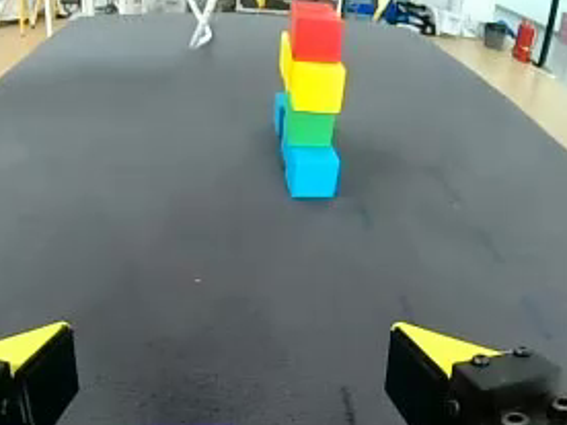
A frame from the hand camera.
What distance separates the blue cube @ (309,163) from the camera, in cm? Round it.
29 cm.
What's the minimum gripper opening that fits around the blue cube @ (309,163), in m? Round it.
0.03 m.
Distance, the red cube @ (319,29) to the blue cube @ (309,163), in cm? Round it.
9 cm.
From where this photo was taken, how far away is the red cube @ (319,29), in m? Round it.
0.26 m.
